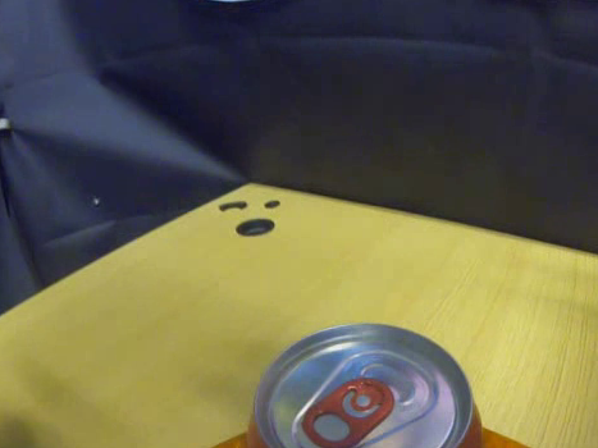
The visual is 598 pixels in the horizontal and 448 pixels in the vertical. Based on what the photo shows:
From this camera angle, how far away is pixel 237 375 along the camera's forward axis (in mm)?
322

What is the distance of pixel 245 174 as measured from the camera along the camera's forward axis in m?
0.704

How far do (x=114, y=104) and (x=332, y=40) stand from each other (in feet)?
1.533

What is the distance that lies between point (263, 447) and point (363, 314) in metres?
0.301

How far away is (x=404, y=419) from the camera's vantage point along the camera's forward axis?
0.274 ft

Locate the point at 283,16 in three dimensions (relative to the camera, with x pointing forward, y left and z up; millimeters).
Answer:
(425, 28, 276)

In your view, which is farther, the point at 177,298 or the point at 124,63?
the point at 124,63

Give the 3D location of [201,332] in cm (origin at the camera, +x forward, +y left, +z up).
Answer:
(38.6, 9.9, -11.8)

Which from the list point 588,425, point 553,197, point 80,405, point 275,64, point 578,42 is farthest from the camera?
point 275,64

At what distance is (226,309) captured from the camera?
41.6cm

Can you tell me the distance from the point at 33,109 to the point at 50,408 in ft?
2.147

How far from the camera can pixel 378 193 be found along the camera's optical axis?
0.560 meters

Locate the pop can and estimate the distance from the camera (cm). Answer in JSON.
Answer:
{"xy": [363, 428], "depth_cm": 8.3}

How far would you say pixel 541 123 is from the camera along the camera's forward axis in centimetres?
34.8

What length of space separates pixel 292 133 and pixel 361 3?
23.6cm

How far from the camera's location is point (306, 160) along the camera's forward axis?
59.0 centimetres

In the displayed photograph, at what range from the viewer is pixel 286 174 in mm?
643

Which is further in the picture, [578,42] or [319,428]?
[578,42]
